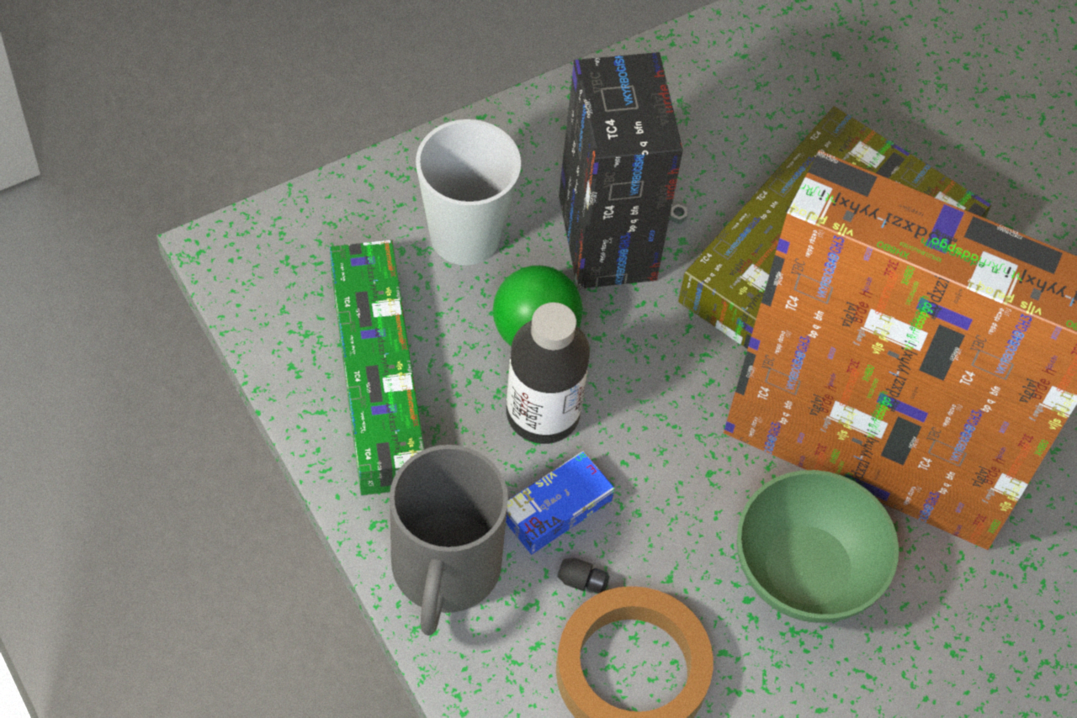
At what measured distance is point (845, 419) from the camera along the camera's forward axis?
4.503ft

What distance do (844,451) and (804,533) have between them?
0.220 feet

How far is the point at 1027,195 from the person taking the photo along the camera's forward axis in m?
1.586

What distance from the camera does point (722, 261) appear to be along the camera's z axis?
1.486 meters

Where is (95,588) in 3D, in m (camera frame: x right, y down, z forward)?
(-0.524, 0.272, 2.348)

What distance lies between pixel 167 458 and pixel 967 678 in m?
1.304

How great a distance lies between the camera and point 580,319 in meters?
1.461

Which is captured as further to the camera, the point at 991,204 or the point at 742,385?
the point at 991,204

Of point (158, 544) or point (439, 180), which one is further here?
point (158, 544)

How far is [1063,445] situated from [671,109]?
0.389 m

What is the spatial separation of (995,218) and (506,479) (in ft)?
1.493

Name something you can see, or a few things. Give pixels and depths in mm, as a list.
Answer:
- mug [447, 515]: 1414 mm
- cup [467, 176]: 1518 mm

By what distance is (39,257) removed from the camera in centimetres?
257.2

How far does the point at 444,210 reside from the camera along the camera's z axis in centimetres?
144.9

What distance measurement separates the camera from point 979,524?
4.604 ft

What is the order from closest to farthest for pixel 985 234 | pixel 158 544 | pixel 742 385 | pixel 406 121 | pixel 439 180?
1. pixel 985 234
2. pixel 742 385
3. pixel 439 180
4. pixel 158 544
5. pixel 406 121

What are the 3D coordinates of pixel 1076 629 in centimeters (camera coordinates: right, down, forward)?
(38.0, 19.1, 140.1)

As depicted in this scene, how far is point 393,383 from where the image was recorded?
56.09 inches
